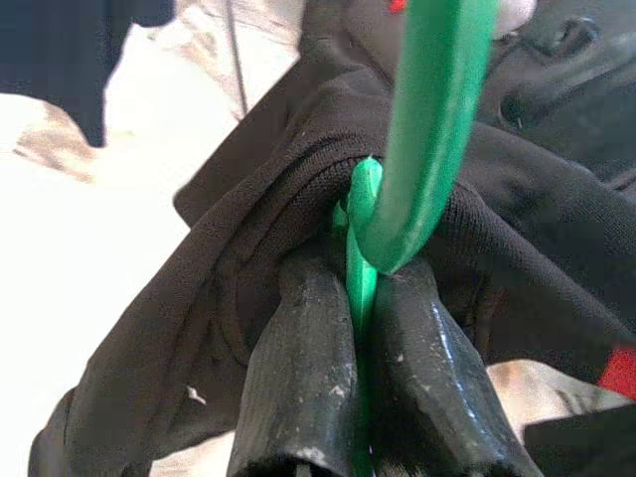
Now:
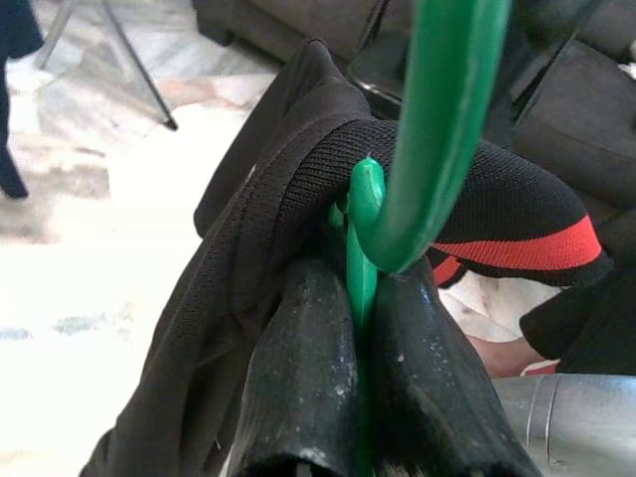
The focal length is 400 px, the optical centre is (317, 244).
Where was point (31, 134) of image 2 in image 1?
[121, 93]
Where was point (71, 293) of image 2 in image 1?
[105, 248]
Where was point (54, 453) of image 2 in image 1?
[38, 395]
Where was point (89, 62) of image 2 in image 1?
[193, 45]
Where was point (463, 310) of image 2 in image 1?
hidden
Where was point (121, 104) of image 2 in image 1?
[208, 91]
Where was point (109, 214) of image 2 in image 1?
[164, 187]
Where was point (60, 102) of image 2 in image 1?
[155, 73]
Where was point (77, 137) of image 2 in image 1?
[159, 108]
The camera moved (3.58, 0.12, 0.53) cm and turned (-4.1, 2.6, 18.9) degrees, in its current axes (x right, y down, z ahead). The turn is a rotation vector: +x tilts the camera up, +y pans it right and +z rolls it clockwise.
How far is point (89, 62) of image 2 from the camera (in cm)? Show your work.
Same point in image 1: (193, 45)
Lens distortion: small
With the camera's turn undone = (193, 45) rotated by (4.1, -2.6, -18.9) degrees = (102, 62)
Parallax in x = 102 - 89 = 13 px
Pixels from centre = 102 - 317 = -215 px
Depth = (focal length · move right - pixels from centre · move ahead) / parallax = (400 · 3.58 - (-215) · 0.53) / 13 = (1432 - (-113.95)) / 13 = 1545.95 / 13 = 118.9 cm
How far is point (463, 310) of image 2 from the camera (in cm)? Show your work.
Same point in image 1: hidden, so can't triangulate
Depth ≈ 101.8 cm
